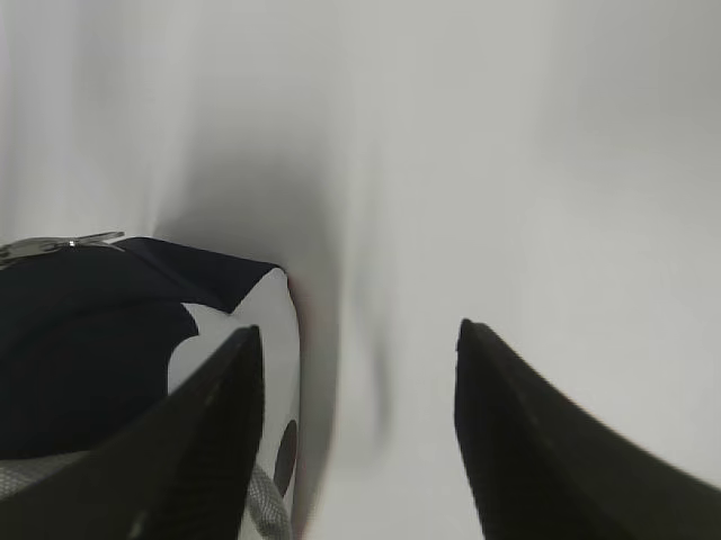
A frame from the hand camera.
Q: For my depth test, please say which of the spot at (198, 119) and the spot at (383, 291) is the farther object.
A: The spot at (198, 119)
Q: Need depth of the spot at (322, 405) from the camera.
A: Around 34.2 centimeters
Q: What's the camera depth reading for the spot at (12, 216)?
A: Around 53.2 centimeters
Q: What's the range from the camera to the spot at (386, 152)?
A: Around 31.0 centimeters
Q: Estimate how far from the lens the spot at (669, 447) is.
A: Around 24.4 centimeters
